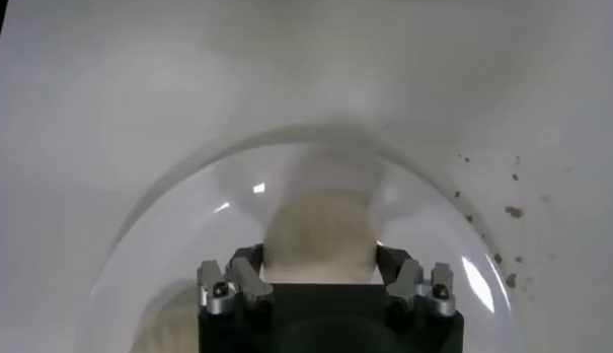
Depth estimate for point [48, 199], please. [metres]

0.263m

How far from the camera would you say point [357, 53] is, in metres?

0.291m

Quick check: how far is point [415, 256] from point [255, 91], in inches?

7.4in

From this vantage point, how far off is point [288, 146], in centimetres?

26.0cm

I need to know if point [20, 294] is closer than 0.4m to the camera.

yes

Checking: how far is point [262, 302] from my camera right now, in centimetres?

12.3cm

